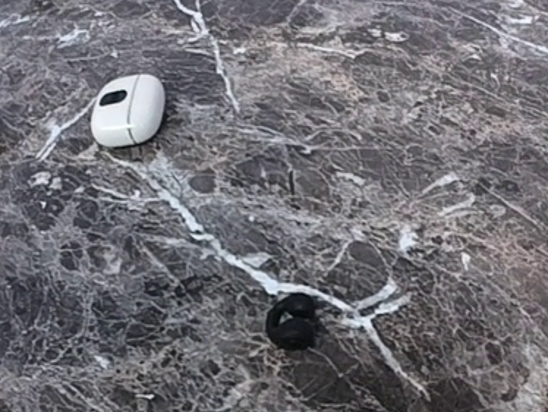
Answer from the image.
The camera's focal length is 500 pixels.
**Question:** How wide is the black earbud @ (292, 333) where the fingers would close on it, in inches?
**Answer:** approximately 0.8 in

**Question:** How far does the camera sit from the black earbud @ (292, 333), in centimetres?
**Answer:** approximately 21.2 cm

